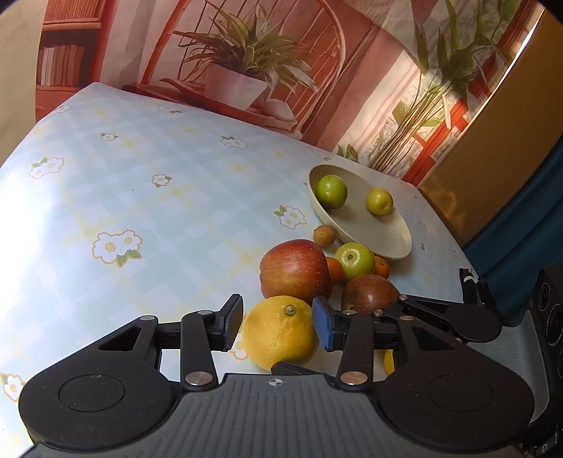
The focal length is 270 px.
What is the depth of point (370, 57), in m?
0.492
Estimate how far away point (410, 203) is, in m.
0.583
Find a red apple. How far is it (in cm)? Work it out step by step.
Location: (294, 269)
Endpoints: (260, 272), (329, 272)
Apparent span = 329 - 260 = 69 px
Actual span ≈ 5.8 cm
Distance = focal length * actual span / apparent span = 270 * 5.8 / 69 = 22.7 cm
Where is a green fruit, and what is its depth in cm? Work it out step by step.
Location: (331, 191)
Endpoints: (328, 207), (334, 174)
Apparent span = sqrt((334 - 328)^2 + (207 - 174)^2) = 34 px
Actual span ≈ 4.7 cm
Distance = focal length * actual span / apparent span = 270 * 4.7 / 34 = 37.3 cm
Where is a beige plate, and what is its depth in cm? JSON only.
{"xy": [386, 236], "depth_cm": 40.4}
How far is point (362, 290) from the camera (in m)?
0.229
